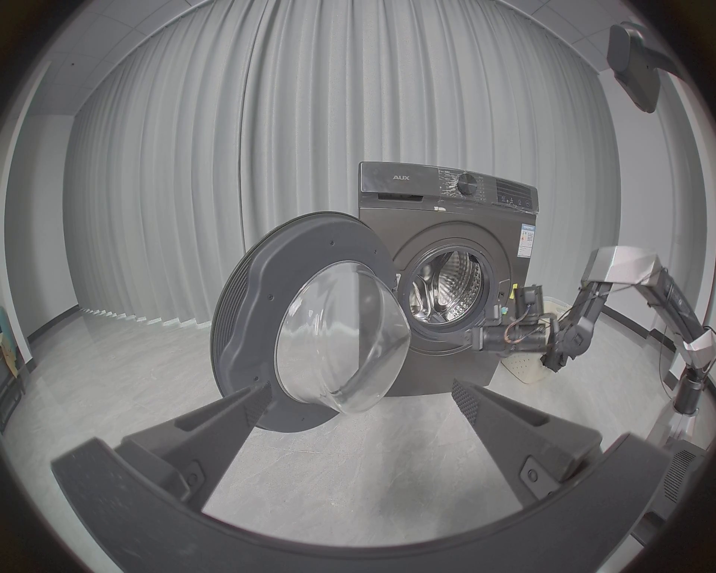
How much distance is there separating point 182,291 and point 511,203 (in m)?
1.857

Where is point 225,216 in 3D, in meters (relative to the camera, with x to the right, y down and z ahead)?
(-0.755, -0.402, 0.947)

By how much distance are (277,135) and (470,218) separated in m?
1.005

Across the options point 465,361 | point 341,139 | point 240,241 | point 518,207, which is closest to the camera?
point 518,207

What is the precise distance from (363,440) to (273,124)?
146.5cm

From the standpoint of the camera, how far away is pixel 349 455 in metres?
0.501

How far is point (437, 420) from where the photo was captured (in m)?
0.611

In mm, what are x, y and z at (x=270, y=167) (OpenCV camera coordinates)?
(-453, -619, 866)

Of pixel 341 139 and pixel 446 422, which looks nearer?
pixel 446 422

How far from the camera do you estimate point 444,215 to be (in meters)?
0.488

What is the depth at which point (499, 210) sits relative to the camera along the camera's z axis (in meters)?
0.474

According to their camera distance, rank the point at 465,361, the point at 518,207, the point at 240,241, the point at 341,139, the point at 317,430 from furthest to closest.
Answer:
the point at 240,241 > the point at 341,139 > the point at 465,361 > the point at 317,430 > the point at 518,207

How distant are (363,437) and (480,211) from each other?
815 millimetres

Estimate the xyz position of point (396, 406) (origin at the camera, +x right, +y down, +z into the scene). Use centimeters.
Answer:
(15.7, 48.0, 69.4)

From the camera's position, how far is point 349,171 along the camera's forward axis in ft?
2.957

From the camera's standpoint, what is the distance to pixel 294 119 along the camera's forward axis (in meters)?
0.819

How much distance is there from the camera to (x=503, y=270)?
0.545m

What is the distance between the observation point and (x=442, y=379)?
0.685 m

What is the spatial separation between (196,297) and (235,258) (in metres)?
0.461

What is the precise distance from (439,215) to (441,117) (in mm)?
859

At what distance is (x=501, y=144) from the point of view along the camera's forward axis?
2.840ft

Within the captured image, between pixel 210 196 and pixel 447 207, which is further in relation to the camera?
pixel 210 196
